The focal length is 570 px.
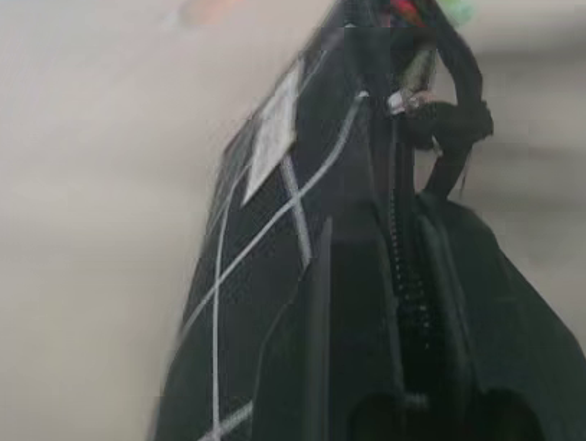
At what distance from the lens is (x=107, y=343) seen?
21.8cm

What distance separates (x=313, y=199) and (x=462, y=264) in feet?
0.190

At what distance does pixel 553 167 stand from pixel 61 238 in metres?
0.231

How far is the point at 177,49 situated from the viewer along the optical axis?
1.548ft

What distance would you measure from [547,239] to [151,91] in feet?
0.983

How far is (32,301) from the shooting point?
248 millimetres

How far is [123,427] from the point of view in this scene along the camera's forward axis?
0.186m

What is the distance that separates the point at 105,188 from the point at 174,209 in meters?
0.055

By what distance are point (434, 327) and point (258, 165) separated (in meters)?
0.112

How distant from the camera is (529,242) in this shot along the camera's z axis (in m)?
0.206

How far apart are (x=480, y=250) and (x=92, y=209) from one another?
0.847ft

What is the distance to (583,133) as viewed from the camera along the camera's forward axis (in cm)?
25.6

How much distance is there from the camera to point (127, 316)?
0.227 m

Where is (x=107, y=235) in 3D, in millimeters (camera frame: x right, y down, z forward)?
(-86, 7, 275)

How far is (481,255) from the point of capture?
71 millimetres

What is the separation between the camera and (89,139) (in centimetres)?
36.6

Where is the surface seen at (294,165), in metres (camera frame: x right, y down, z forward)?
(0.001, -0.014, 0.144)

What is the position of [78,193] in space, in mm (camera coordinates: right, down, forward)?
(-114, -15, 313)
